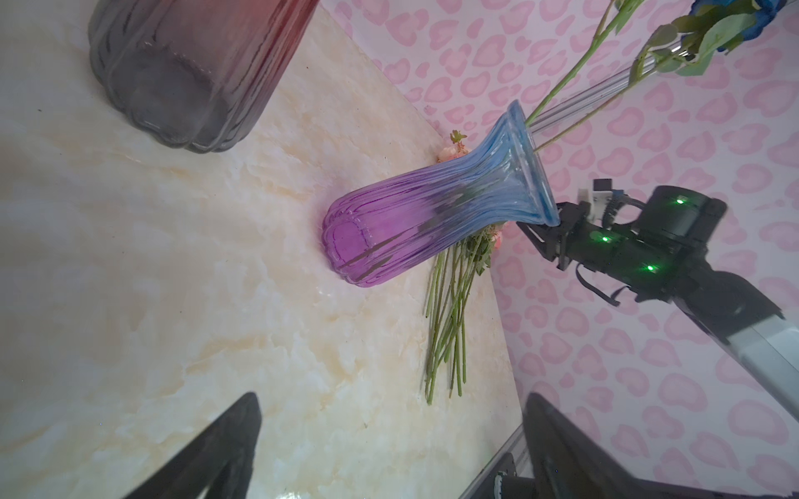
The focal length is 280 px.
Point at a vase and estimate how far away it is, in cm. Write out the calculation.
Position in the image: (398, 221)
Opposite edges: (322, 240), (539, 161)
Size in the image = √((539 − 322)² + (240 − 161)²) = 231 px
Real size ≈ 21.4 cm
Depth = focal length × real size ÷ size in the image = 280 × 21.4 ÷ 231 = 25.9 cm
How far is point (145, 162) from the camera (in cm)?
20.1
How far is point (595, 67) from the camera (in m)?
0.689
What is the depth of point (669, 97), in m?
0.670
